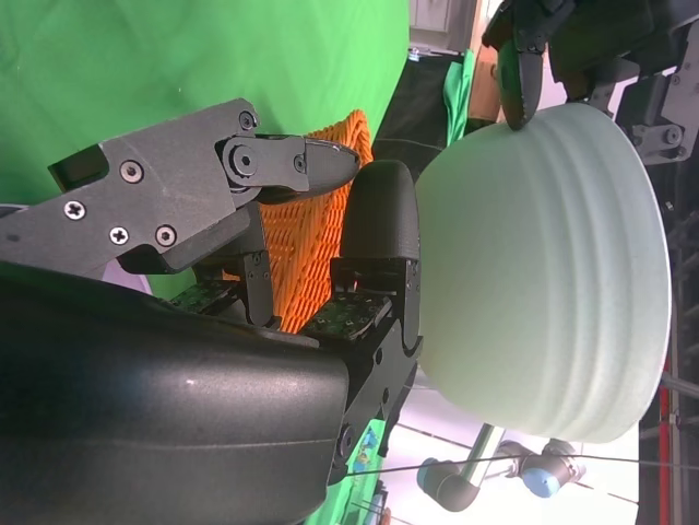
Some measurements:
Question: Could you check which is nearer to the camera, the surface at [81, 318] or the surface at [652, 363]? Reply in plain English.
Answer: When the surface at [81, 318] and the surface at [652, 363] are compared by distance to the camera, the closer is the surface at [81, 318].

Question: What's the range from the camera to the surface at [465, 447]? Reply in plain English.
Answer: Along the camera's viewing axis, the surface at [465, 447] is 1.606 m out.

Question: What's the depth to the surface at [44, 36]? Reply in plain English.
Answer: The depth of the surface at [44, 36] is 0.181 m.

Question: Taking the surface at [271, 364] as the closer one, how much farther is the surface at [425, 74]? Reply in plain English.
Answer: The camera's distance to the surface at [425, 74] is greater than its distance to the surface at [271, 364] by 1.059 m.

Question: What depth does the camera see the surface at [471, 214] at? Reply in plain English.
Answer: The photo places the surface at [471, 214] at a depth of 0.225 m.

